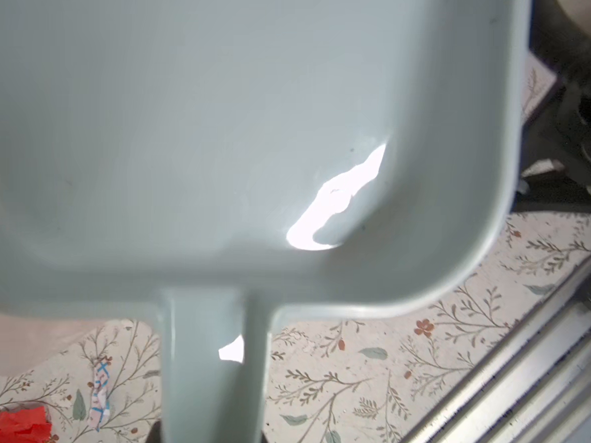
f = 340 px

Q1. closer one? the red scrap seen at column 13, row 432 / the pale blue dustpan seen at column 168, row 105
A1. The pale blue dustpan

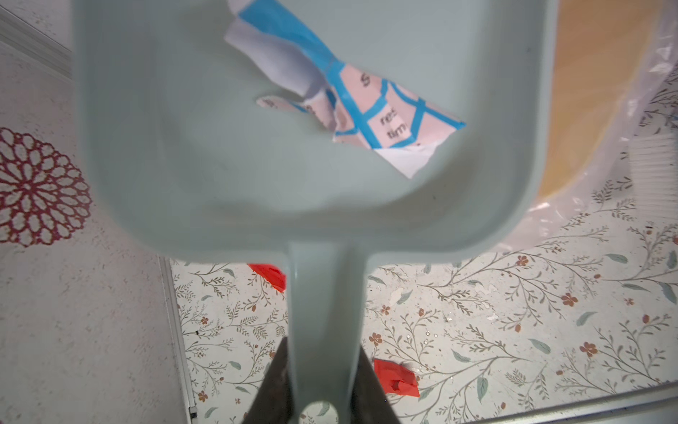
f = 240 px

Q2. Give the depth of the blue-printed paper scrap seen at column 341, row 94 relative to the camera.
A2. Around 2.9 inches

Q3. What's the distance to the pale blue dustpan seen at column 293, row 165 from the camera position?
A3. Around 3.1 inches

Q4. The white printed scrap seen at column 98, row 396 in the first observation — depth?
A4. Around 13.2 inches

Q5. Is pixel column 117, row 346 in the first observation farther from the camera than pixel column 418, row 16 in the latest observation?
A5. Yes

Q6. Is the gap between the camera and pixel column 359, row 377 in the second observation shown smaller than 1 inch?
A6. No

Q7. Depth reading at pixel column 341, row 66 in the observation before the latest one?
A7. Around 3.1 inches

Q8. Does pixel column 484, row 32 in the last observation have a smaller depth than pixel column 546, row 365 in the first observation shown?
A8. Yes

